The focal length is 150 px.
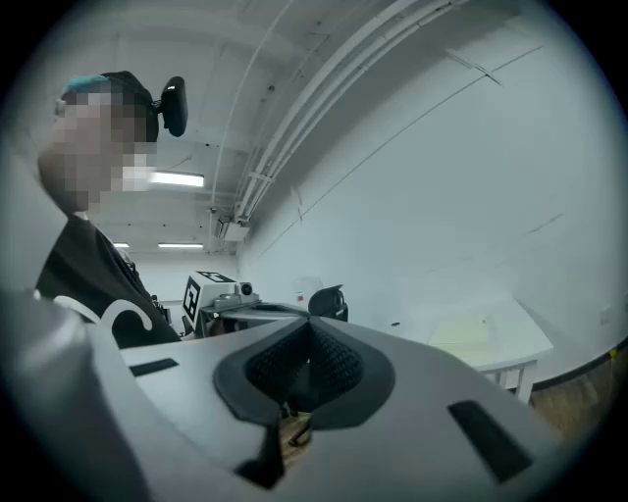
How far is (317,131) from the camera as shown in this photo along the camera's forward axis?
1.75 metres

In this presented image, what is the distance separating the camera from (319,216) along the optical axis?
1.74m

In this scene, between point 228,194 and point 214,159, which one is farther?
point 228,194

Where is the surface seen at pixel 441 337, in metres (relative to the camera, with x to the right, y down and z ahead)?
(0.868, 0.608, 0.732)

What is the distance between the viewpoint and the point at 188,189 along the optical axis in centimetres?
248.4

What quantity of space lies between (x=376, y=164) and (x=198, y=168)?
9.981 feet

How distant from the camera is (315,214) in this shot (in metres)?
1.79

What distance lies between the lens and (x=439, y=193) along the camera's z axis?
787 mm

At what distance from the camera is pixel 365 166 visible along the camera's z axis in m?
1.23

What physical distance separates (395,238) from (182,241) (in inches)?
231.65

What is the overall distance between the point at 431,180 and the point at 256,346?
49.15 inches

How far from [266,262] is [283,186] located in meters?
1.54

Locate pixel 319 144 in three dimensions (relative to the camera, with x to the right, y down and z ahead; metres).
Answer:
(0.079, -1.374, 1.725)

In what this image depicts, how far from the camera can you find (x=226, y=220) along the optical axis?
319.0 centimetres

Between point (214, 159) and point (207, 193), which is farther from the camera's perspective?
point (207, 193)

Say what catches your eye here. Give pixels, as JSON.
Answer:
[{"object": "folder", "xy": [462, 332]}]

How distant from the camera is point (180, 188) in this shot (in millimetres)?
2365

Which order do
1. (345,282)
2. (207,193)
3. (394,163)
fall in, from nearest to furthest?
(394,163) < (345,282) < (207,193)
